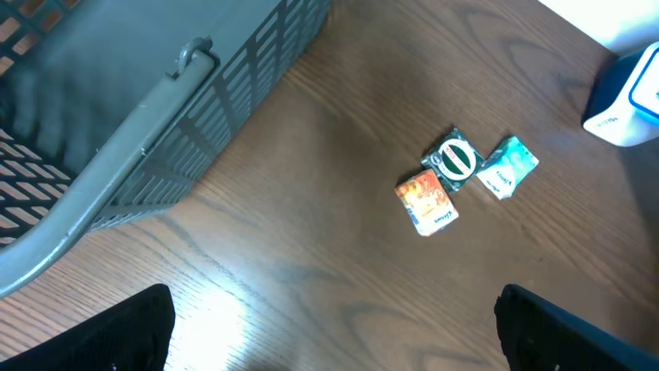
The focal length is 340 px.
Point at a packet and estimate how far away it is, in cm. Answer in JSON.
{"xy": [451, 159], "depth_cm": 44.9}
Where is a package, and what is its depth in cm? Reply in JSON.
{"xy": [422, 195], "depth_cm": 42.8}
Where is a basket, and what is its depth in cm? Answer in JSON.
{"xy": [117, 132], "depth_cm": 17.5}
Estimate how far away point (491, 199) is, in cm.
47.7
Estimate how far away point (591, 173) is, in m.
0.507
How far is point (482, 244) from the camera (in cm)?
46.7
